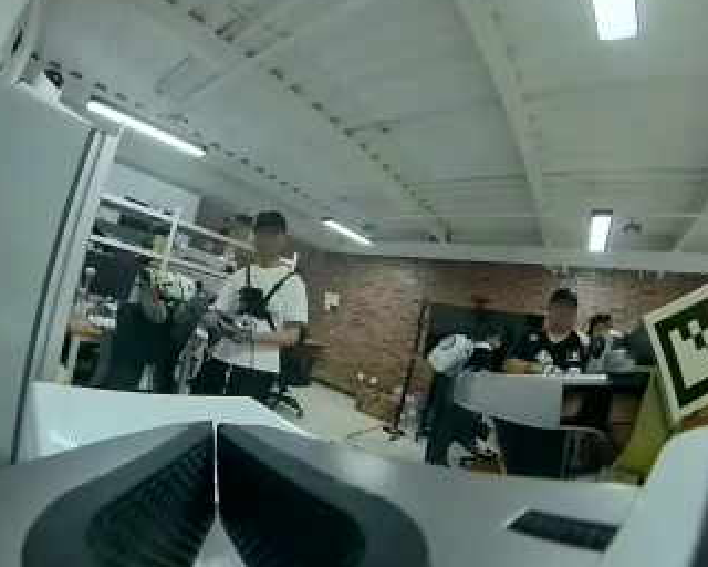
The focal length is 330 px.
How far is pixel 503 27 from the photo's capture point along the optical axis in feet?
5.534

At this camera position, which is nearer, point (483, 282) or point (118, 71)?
point (118, 71)

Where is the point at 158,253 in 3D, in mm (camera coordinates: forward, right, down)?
(2931, -1925, -284)

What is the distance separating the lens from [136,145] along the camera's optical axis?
9.851 ft

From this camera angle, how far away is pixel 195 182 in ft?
12.221

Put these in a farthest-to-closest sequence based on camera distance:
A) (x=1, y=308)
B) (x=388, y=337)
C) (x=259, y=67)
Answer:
(x=388, y=337), (x=259, y=67), (x=1, y=308)

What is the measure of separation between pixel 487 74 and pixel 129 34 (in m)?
2.555

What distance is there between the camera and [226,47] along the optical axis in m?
1.864

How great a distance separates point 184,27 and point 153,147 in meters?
2.042

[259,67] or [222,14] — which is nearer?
[222,14]

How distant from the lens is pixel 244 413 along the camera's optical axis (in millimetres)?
596

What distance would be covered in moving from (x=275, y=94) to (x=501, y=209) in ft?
9.994

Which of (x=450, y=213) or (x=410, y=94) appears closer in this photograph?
(x=410, y=94)

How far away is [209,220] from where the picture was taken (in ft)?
14.180

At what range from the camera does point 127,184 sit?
362.9 cm

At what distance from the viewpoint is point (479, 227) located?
15.969 feet

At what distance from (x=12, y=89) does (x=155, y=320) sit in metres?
1.490

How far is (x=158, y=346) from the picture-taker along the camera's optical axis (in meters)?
1.699

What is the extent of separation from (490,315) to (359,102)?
113.72 inches

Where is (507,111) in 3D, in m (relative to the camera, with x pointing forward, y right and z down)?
(2.165, 1.091, -1.091)

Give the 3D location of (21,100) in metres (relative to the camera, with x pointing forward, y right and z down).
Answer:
(0.320, -0.531, -0.315)

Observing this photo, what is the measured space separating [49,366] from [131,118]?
265.5 cm

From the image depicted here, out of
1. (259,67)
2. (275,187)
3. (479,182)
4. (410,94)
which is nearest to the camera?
(259,67)
